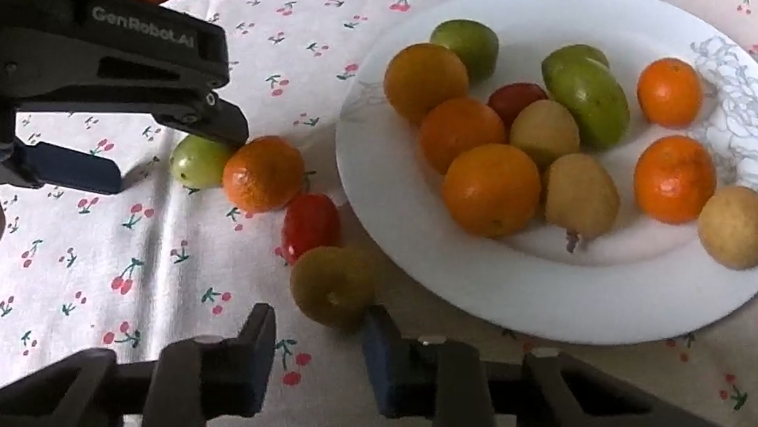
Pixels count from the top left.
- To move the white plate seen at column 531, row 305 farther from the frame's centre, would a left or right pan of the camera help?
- left
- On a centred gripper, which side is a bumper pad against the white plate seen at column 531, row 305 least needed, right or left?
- left
